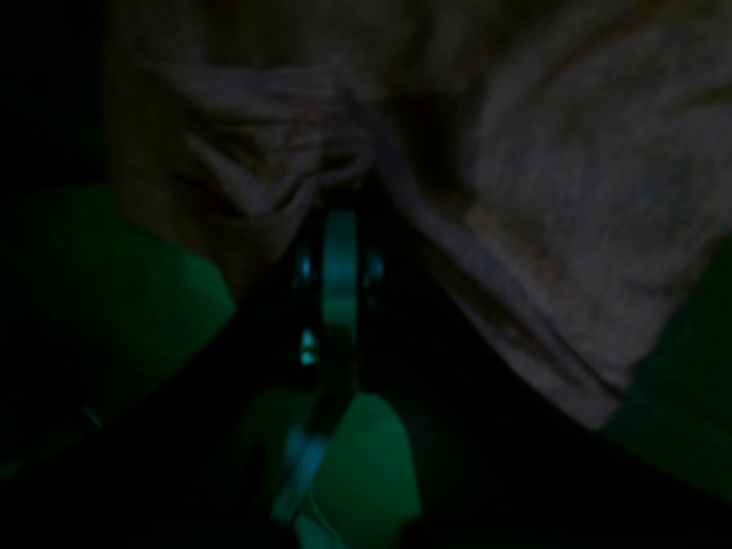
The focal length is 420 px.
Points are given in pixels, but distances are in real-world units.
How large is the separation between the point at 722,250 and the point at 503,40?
0.094 m

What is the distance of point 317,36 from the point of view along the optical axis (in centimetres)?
11.2

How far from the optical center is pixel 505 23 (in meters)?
0.103

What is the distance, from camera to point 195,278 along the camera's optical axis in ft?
0.690

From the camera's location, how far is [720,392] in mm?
150

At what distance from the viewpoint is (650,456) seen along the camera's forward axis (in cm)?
17.0

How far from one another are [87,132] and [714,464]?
0.978ft

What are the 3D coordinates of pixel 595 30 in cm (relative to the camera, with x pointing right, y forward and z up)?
(5.4, 10.0, 5.7)

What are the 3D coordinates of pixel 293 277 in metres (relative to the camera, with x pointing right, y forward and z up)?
(-0.014, 0.082, -0.001)

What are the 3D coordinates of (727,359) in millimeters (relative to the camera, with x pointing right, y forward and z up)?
(121, 145, -29)

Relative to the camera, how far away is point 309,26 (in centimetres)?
11.2

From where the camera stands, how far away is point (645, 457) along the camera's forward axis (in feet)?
0.561

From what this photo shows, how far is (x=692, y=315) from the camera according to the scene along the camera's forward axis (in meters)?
0.142

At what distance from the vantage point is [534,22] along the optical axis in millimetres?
101
